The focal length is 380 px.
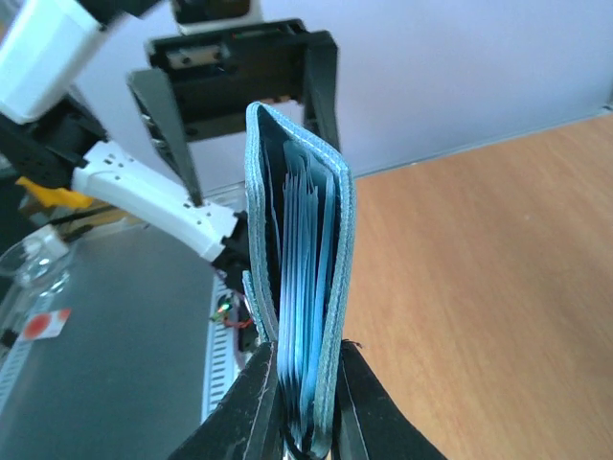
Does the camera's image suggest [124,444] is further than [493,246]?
No

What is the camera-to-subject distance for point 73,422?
0.532m

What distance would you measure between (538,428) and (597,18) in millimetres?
696

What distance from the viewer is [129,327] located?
628 millimetres

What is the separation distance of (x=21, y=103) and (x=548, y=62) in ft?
2.762

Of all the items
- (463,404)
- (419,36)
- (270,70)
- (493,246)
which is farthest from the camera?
(419,36)

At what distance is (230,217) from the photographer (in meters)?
0.503

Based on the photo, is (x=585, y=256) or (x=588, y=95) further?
(x=588, y=95)

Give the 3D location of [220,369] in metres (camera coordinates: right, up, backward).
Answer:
(-0.118, -0.201, -0.532)

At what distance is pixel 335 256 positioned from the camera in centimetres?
8.9

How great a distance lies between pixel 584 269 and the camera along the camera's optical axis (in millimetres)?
506

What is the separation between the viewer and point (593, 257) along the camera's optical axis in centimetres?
51.6

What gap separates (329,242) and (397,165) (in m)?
0.754

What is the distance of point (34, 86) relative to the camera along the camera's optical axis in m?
0.350

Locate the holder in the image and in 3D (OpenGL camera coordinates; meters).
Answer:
(297, 268), at (-0.002, -0.010, -0.092)

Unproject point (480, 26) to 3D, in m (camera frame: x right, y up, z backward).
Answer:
(0.310, 0.352, -0.654)

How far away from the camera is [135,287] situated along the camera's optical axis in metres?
0.691

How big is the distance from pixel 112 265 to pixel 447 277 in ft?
2.059
